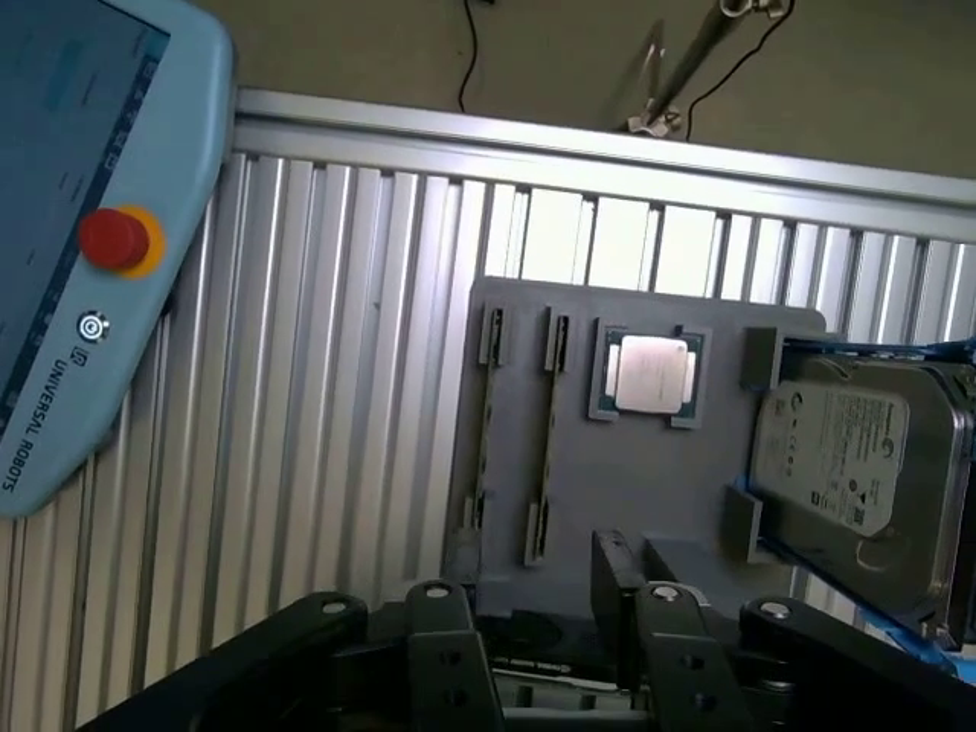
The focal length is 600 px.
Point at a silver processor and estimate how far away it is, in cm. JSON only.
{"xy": [654, 374], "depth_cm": 33.6}
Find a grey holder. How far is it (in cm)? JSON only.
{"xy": [610, 505], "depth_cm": 35.4}
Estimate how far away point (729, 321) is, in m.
0.348
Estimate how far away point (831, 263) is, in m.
0.355
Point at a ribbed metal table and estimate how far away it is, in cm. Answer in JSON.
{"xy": [337, 383], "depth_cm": 35.9}
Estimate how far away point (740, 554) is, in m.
0.329
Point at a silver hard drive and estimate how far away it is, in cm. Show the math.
Pixel: (862, 459)
Edge pixels: (860, 601), (865, 360)
Span in pixels = sqrt((865 - 860)^2 + (601 - 360)^2) = 241 px
Physical span ≈ 10.0 cm
Distance from the camera = focal length * physical span / span in pixels = 600 * 10.0 / 241 = 24.9 cm
